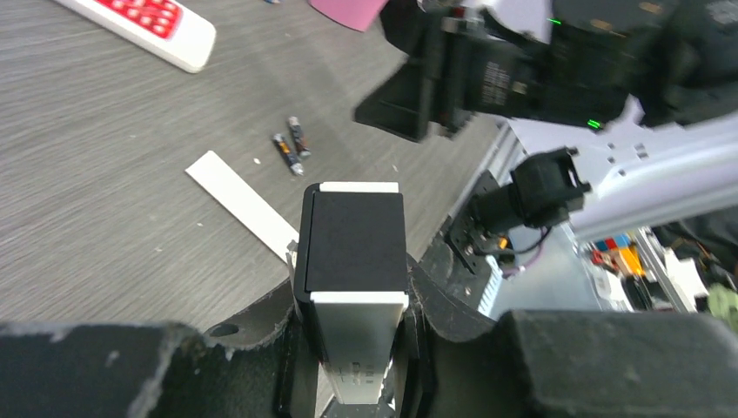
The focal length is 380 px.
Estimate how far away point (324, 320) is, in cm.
8.0
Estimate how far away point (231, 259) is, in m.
0.287
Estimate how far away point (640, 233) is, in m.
1.111
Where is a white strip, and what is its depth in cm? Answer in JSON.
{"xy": [208, 171], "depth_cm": 29.7}
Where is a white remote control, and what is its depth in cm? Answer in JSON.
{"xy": [157, 23], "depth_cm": 29.4}
